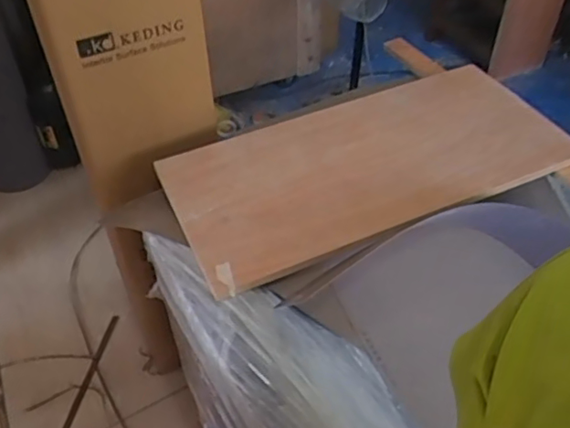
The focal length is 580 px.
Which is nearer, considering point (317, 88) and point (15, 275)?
point (15, 275)

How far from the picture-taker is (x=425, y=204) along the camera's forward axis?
100.0 cm

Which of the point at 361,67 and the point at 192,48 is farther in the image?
the point at 361,67

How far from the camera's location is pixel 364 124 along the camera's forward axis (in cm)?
115.1

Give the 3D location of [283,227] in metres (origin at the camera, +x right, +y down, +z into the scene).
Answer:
(-0.002, 0.022, 0.950)

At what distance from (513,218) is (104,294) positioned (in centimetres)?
122.0

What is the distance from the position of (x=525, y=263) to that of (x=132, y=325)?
1.098m

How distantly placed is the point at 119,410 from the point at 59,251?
1.932 ft

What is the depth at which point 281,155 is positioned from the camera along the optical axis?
1073 millimetres

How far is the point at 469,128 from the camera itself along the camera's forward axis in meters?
1.141

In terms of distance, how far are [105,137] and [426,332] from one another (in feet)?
2.249

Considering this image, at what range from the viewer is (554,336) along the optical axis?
0.939 feet

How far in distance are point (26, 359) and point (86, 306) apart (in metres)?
0.229

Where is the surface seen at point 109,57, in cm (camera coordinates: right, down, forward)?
(-29.7, -26.4, 97.6)

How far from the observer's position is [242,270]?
893 millimetres

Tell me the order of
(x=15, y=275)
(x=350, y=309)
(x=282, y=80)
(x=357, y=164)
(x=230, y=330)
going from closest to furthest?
(x=230, y=330), (x=350, y=309), (x=357, y=164), (x=15, y=275), (x=282, y=80)

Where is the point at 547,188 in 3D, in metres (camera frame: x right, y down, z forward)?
(0.516, -0.049, 1.147)

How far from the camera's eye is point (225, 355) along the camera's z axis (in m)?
0.818

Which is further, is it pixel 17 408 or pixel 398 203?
pixel 17 408

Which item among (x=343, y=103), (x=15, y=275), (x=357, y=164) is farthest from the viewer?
(x=15, y=275)

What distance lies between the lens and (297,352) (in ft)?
2.751

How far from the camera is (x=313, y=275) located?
935mm

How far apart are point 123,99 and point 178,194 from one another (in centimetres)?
20.6
